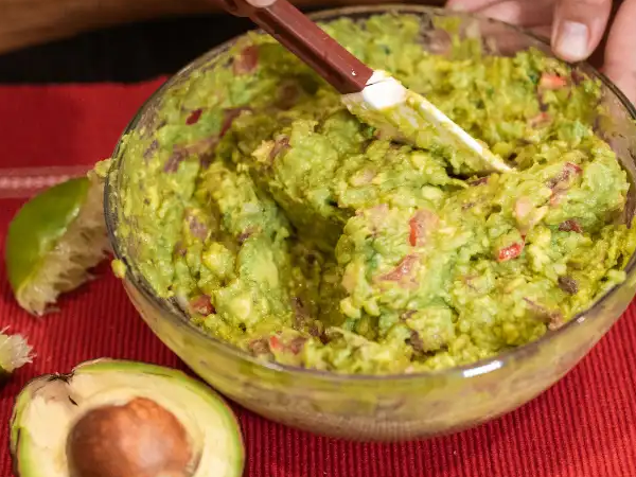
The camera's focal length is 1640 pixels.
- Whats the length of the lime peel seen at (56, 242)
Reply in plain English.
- I make the lime peel seen at (56, 242) about 6.9 centimeters.
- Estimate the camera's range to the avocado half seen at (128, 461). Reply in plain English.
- The avocado half seen at (128, 461) sits about 56.0 centimeters away.
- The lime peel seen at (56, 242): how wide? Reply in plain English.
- About 4.1 centimeters across.
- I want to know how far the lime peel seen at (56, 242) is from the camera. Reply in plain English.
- Close to 67.6 centimeters.
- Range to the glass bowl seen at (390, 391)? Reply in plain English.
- Estimated at 55.6 centimeters.
